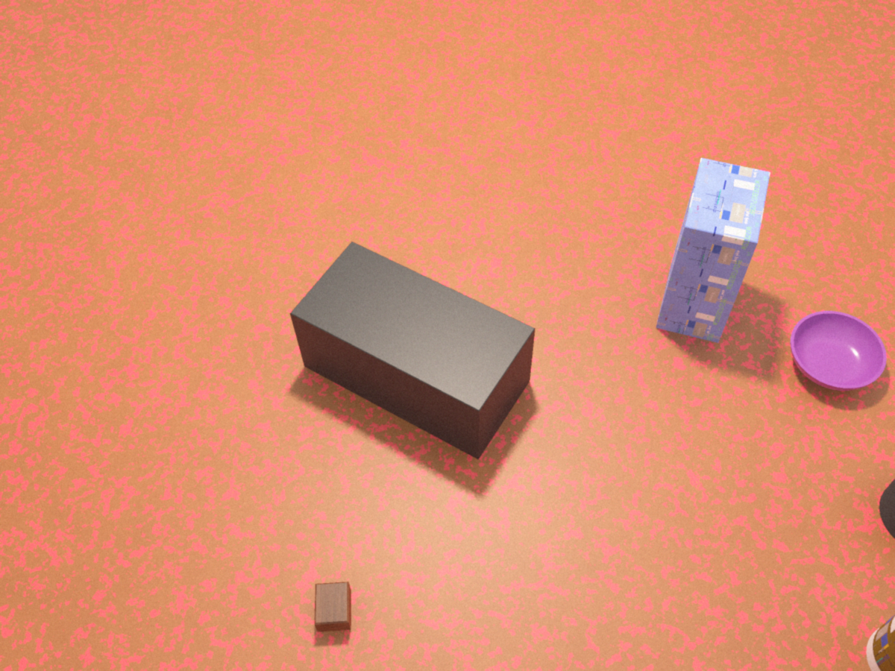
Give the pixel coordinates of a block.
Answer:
[333,607]

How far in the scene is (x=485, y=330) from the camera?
2.873 ft

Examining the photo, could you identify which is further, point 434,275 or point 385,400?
point 434,275

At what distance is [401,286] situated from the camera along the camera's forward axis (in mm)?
907

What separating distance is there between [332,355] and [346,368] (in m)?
0.019

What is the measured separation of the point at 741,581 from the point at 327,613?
0.366 metres

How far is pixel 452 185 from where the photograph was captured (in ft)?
3.646

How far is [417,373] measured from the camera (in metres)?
0.850

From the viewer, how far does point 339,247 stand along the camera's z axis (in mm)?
1061

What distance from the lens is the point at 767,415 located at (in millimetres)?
928

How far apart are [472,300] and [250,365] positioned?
25.0 centimetres

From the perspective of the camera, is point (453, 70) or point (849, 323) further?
point (453, 70)

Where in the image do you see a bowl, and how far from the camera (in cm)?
(837, 350), 96.4 cm

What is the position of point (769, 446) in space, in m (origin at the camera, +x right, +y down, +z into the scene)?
(0.312, 0.108, 0.908)

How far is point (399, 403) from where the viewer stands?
909 mm

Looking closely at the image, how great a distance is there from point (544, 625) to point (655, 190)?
0.535m

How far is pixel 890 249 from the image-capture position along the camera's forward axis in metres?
1.043

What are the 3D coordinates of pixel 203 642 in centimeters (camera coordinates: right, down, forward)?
(-21.2, 26.6, 81.3)

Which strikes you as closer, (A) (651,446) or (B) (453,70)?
(A) (651,446)
